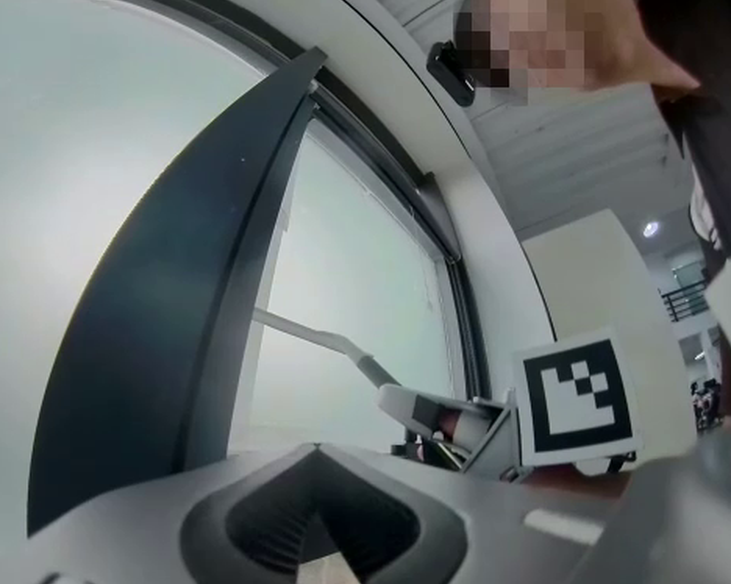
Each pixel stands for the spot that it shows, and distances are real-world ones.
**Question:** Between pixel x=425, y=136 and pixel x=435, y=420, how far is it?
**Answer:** 58.8in or so.

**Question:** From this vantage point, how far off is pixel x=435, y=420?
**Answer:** 5.6in from the camera.

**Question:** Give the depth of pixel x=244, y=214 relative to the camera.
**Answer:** Its depth is about 7.2in.

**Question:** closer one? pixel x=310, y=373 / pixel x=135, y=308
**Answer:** Closer: pixel x=135, y=308

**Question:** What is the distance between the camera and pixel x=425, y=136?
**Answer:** 49.3in from the camera.

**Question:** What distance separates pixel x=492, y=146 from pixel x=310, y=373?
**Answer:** 77.4in

